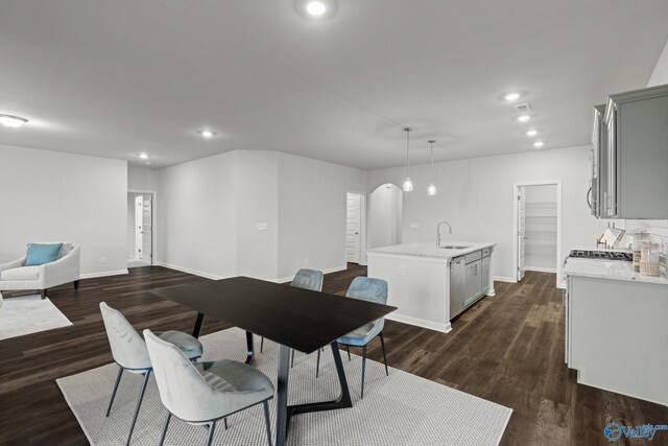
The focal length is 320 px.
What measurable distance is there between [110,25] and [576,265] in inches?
158

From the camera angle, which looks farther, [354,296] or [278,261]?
[278,261]

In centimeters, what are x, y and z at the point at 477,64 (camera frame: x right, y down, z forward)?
(120, -133, 269)

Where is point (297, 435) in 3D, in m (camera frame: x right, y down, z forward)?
(-0.22, 1.27, 1.92)

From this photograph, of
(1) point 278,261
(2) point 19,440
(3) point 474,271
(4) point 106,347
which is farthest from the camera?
(1) point 278,261

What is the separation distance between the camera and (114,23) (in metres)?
2.15

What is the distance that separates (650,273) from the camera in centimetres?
233

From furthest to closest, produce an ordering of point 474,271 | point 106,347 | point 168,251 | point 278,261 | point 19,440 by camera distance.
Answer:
point 168,251
point 278,261
point 474,271
point 106,347
point 19,440

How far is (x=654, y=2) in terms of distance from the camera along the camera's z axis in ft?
6.23

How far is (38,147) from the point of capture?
599 cm

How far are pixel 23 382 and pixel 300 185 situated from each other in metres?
4.98

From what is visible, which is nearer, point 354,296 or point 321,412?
point 321,412

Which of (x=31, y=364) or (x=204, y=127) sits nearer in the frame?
(x=31, y=364)

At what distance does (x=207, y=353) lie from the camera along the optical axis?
10.2 ft

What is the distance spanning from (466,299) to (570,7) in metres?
3.33

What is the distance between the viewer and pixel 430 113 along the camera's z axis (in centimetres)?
395

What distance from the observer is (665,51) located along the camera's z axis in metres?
2.38

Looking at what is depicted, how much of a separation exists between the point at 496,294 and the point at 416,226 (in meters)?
2.60

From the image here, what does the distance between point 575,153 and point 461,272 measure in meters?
3.67

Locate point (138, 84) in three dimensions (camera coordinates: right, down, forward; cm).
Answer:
(-191, -135, 312)

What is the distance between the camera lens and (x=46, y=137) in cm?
520

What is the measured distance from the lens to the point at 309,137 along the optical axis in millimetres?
5172

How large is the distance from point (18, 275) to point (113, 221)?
7.58ft
